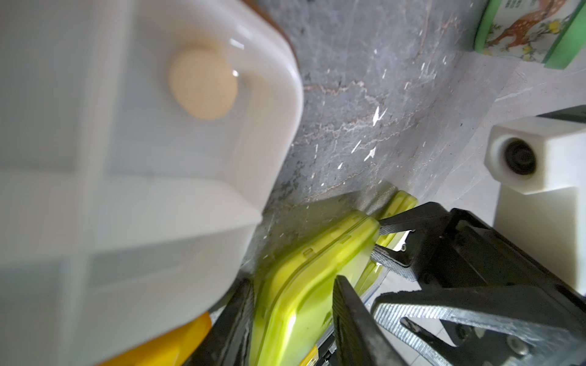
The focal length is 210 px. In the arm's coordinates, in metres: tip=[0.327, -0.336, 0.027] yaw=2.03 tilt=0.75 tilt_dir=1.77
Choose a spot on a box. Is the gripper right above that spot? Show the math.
Box: at (294, 301)
Where the gripper would land: (292, 290)
Gap right in the picture ≈ -0.004 m
Gap up in the picture ≈ 0.008 m (as if seen from straight overhead; perspective puts the point's pixel below the landing spot)
Picture right, in the arm's axes = (cos(yaw), sin(yaw)) = (cos(2.03), sin(2.03)) = (-0.443, 0.896)
Picture up, in the arm's axes = (-sin(yaw), cos(yaw)) = (-0.896, -0.443)
Move = gap right × picture right + gap up × picture up = -0.004 × (-0.443, 0.896) + 0.008 × (-0.896, -0.443) = (-0.005, -0.007) m
Goal = tip + move = (0.327, -0.336) + (-0.005, -0.007) = (0.322, -0.343) m
Distance to move = √((-0.005)² + (-0.007)²) = 0.009 m
Lined up (within 0.02 m)? 0.009 < 0.02, so yes
